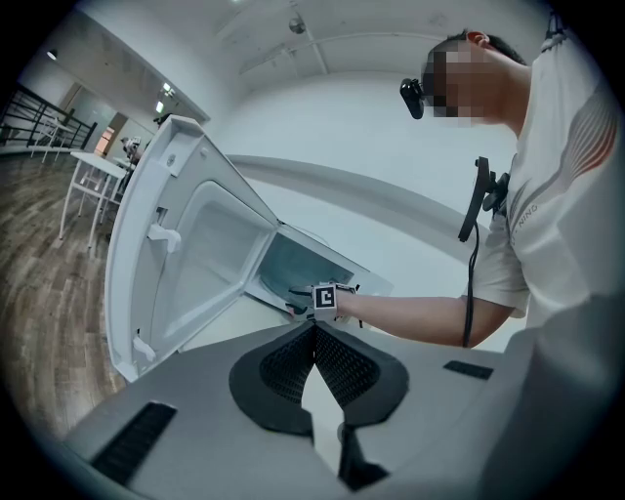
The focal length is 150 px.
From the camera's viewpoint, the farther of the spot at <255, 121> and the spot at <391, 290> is the spot at <255, 121>.
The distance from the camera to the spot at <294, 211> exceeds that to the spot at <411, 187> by 0.403 metres.
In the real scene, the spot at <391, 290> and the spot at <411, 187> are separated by 0.524 metres, point to point.
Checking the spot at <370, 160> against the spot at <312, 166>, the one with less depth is the spot at <370, 160>.
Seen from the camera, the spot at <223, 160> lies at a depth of 0.097 metres.
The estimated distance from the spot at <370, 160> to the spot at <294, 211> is 0.591 metres.
